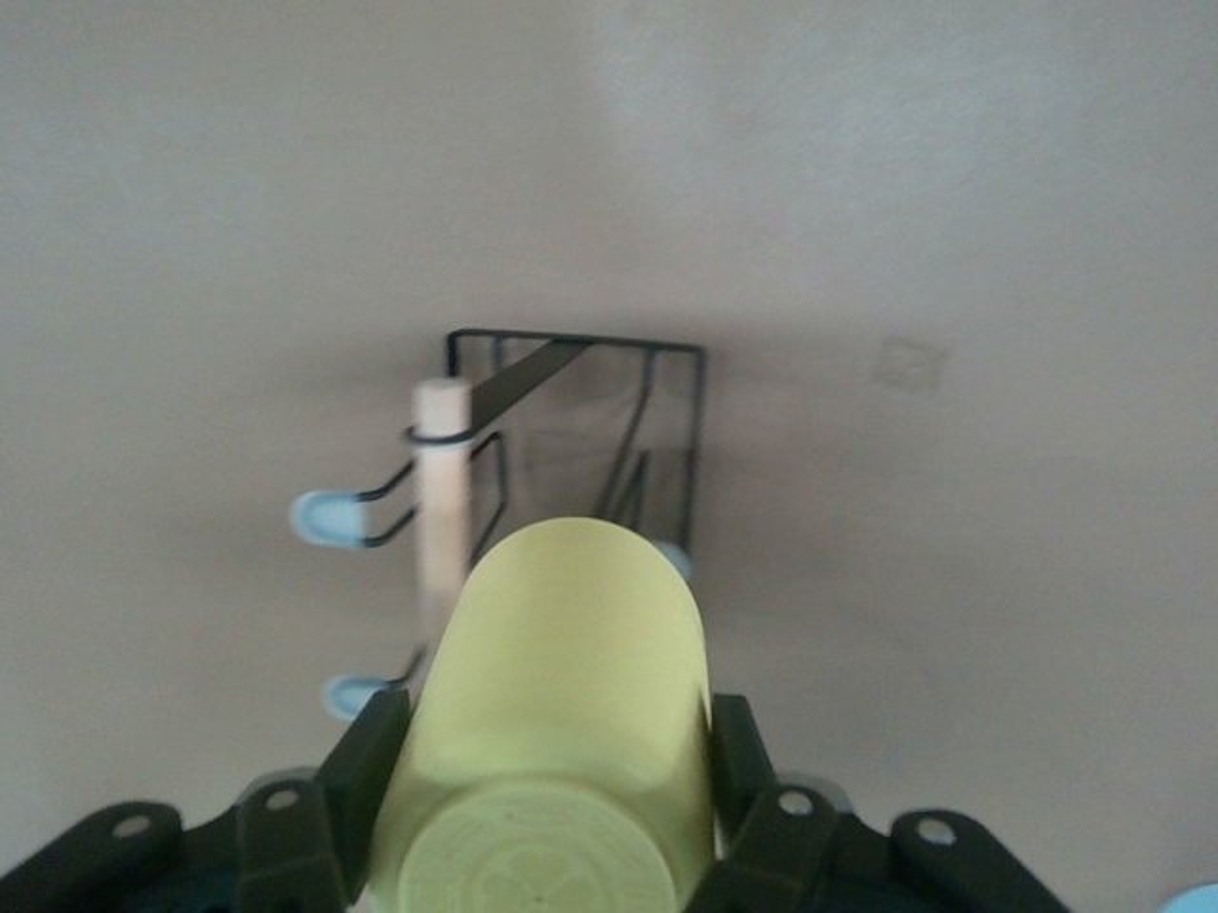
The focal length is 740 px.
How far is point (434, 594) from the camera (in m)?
0.222
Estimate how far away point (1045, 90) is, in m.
0.299
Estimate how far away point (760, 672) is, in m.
0.405
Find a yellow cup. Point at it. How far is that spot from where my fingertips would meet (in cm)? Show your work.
Where the fingertips would meet: pixel (565, 727), depth ~ 16.4 cm
Yellow cup: pixel (552, 784), depth ~ 10.6 cm
Forward = object depth - fingertip depth = 10.6 - 16.4 = -5.8 cm
Right of the fingertips ~ 0.2 cm
Down from the fingertips ~ -1.3 cm
Straight-line distance = sqrt(forward**2 + right**2 + down**2) = sqrt((-5.8)**2 + 0.2**2 + (-1.3)**2) = 5.9 cm
